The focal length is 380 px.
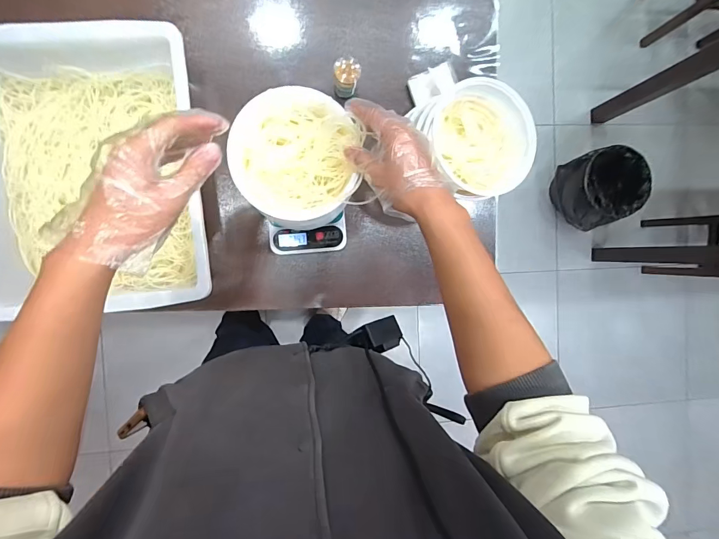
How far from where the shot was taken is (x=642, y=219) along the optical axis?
1.569 m

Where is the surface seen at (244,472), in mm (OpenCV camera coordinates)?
(-97, 171, 324)

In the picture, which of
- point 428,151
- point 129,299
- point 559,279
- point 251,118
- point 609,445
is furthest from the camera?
point 559,279

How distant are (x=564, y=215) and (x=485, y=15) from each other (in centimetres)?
91.1

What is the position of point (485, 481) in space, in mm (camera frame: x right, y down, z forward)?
(98, 164, 297)

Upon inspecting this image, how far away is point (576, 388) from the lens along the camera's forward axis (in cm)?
154.5

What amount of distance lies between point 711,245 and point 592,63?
0.855 m

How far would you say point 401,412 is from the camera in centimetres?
41.9

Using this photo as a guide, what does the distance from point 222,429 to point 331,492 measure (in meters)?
0.134

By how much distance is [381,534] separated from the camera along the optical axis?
0.888 feet

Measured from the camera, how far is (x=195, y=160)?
0.348 m

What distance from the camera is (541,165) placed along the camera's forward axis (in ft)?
5.033

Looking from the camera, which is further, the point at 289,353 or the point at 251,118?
the point at 289,353

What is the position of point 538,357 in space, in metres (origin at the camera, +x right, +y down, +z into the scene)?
(0.163, 0.081, 0.351)

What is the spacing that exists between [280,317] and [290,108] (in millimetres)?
1091

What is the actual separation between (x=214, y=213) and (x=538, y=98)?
1.411 meters

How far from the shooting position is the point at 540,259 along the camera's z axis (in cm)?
159.1

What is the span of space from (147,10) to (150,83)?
14.5 cm

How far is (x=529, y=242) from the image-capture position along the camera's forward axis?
161.7 centimetres

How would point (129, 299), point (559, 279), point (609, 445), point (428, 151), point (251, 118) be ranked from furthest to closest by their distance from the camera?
point (559, 279) > point (129, 299) > point (251, 118) > point (428, 151) > point (609, 445)

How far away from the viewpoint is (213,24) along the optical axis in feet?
2.360

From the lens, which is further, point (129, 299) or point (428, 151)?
point (129, 299)

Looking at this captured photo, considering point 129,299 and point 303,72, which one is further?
point 303,72
